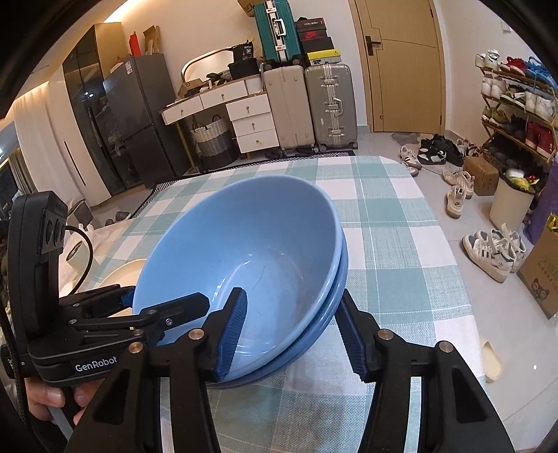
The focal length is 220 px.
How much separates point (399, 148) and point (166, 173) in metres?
2.444

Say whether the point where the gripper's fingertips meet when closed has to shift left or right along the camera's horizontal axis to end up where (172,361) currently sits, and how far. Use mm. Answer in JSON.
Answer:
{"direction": "left", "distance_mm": 42}

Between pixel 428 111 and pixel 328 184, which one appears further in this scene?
pixel 428 111

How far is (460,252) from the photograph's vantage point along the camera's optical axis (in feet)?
2.609

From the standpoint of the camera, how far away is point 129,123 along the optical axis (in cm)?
156.2

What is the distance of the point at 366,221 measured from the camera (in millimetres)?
337

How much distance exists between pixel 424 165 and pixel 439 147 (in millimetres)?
312

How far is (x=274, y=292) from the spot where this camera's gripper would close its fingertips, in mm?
47

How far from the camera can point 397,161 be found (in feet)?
5.000

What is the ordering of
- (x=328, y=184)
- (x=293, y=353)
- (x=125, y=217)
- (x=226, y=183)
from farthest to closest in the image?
(x=125, y=217) → (x=226, y=183) → (x=328, y=184) → (x=293, y=353)

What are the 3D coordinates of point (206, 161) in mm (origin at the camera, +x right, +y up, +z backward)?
(-863, 829, -2006)

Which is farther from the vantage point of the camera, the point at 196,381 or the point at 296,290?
the point at 296,290

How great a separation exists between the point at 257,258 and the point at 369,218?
224mm

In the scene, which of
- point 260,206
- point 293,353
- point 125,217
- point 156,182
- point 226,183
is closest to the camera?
point 293,353

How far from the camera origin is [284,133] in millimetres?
1749

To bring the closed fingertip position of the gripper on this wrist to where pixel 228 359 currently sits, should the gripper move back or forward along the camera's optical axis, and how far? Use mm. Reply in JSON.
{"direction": "back", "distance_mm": 54}

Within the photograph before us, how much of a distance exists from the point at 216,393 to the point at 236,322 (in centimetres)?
16.8

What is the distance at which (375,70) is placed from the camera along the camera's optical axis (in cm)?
157.3

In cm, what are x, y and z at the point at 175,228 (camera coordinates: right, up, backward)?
(-11.2, 1.3, -18.9)

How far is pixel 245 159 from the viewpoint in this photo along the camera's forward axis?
2.032 metres

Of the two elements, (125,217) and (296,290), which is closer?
(296,290)

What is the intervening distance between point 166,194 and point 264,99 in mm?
1408

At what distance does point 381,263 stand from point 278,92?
176.2cm

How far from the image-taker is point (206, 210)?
205mm

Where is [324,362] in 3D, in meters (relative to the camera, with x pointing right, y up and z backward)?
(0.036, -0.126, -0.194)

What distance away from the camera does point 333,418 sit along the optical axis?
14.8 cm

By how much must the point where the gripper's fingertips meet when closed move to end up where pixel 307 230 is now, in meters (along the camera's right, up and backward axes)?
(0.013, 0.045, -0.040)
